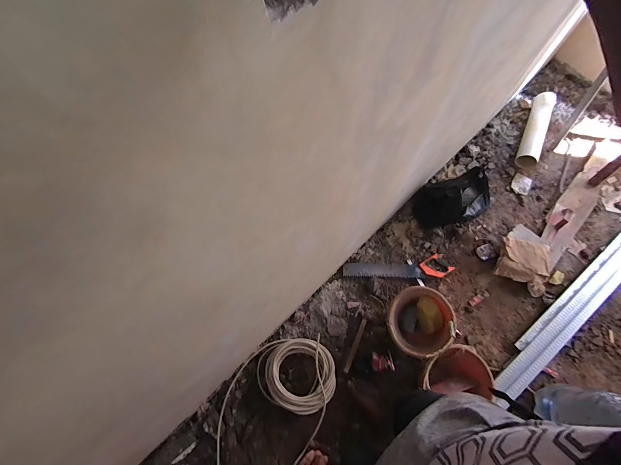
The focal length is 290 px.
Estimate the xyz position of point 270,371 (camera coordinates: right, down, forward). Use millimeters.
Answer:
(-174, 602, 1267)

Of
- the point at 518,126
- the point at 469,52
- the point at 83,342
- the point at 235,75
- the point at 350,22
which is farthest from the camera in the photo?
the point at 518,126

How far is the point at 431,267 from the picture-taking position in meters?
1.501

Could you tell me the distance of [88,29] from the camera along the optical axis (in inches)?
7.10

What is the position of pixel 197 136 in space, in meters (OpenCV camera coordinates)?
(-0.111, -0.094, 0.286)

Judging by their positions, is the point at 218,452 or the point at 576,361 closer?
the point at 218,452

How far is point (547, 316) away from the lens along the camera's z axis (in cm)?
140.2

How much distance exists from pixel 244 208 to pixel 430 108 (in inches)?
24.97

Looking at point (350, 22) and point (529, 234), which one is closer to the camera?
point (350, 22)

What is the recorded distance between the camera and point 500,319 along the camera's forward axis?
4.751 ft

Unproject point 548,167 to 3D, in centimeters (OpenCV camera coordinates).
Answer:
(145.2, -39.9, 177.8)

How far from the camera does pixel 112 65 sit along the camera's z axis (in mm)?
202

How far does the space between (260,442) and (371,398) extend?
0.492 meters

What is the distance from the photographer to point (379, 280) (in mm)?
1477

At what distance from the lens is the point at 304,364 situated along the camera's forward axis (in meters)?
1.335

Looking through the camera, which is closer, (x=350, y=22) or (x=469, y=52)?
(x=350, y=22)

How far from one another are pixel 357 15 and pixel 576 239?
6.297ft

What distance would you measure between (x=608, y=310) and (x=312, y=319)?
4.831 ft

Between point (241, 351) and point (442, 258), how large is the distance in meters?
1.107

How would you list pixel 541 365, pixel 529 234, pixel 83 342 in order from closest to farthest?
1. pixel 83 342
2. pixel 541 365
3. pixel 529 234

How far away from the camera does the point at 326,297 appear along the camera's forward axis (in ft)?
4.732

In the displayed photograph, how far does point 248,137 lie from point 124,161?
0.132 meters

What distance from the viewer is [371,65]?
43.6 cm
